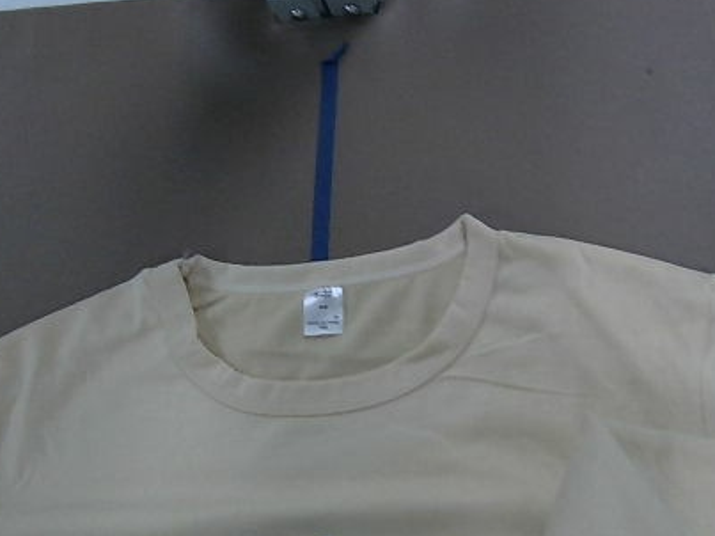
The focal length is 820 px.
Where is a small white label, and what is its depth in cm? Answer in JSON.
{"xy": [323, 306], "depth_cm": 43.6}
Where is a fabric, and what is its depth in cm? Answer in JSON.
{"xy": [323, 515], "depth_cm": 40.0}
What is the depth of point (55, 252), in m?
0.47
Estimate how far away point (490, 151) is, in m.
0.46
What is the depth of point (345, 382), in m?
0.42
